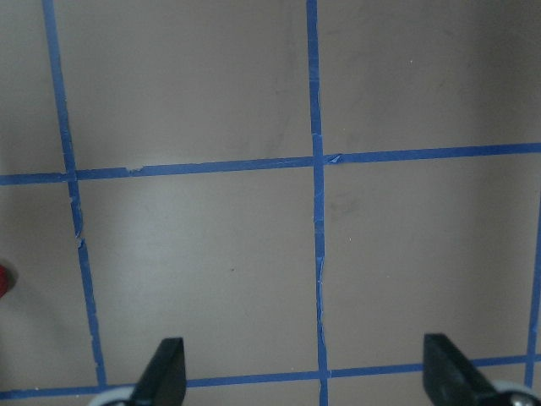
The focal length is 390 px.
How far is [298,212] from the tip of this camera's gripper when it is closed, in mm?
246

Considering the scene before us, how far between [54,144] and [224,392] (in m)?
0.316

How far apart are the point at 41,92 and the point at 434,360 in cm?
39.6

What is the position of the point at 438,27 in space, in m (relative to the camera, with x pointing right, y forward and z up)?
(0.158, 0.371, 0.168)

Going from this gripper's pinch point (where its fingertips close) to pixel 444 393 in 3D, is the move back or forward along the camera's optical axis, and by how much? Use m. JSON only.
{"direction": "back", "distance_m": 0.033}

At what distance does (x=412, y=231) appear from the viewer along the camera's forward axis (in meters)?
0.409

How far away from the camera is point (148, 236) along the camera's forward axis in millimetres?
401

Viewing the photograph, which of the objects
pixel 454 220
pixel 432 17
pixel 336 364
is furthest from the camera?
pixel 336 364

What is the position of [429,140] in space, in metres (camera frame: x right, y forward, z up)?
(0.158, 0.392, 0.063)

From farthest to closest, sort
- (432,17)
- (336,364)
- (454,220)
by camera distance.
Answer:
(336,364) → (454,220) → (432,17)

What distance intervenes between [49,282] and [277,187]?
0.843ft

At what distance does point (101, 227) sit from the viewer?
398 mm

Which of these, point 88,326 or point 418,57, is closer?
point 418,57

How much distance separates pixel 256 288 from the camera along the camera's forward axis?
416mm

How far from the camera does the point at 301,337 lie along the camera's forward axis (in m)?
0.428

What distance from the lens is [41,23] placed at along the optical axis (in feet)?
1.180

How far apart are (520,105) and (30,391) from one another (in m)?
0.598

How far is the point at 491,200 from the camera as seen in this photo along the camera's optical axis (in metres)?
0.406

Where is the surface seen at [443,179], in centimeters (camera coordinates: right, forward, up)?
(17.5, 40.0, 2.5)

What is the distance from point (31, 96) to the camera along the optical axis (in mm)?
372

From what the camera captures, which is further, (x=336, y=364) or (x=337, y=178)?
(x=336, y=364)

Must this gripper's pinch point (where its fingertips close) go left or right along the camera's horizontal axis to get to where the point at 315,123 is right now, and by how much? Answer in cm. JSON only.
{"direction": "right", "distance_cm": 3.1}

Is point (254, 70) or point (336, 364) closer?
point (254, 70)

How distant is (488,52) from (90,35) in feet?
1.239

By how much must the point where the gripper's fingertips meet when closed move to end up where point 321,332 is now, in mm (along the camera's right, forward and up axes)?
(42, 267, -82)

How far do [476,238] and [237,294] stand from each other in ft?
0.847

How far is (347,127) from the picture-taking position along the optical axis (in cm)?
38.7
